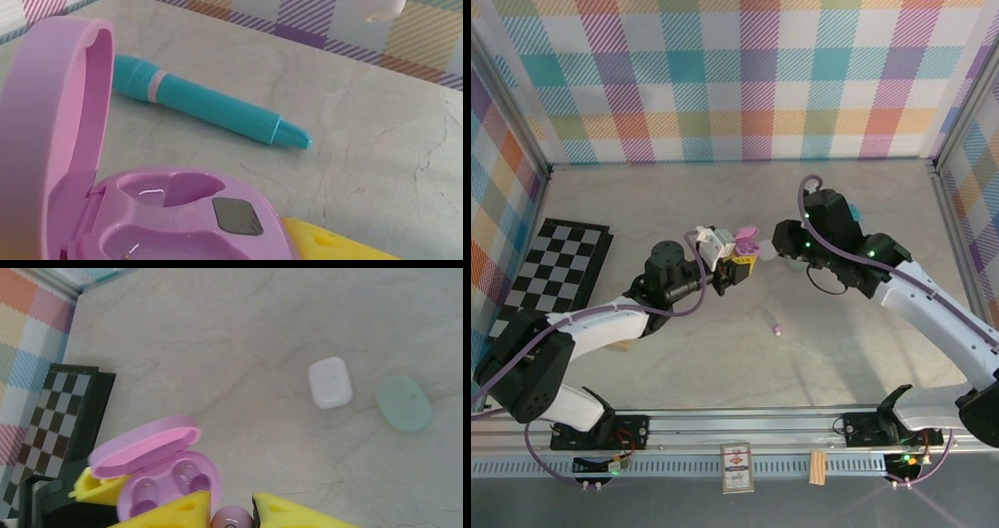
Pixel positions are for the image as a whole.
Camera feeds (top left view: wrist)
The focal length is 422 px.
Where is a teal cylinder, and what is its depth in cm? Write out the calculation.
Location: (210, 101)
Edge pixels: (206, 122), (216, 91)
Apparent size = sqrt((216 - 206)**2 + (122 - 91)**2) = 33 px
Physical size ~ 3.4 cm
Distance from the camera = focal length * physical size / apparent size = 422 * 3.4 / 33 = 43.5 cm
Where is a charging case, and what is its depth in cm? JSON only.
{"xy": [178, 245], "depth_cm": 7.1}
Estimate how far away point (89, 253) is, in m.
0.063
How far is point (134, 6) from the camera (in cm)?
70.6
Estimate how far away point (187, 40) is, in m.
0.618
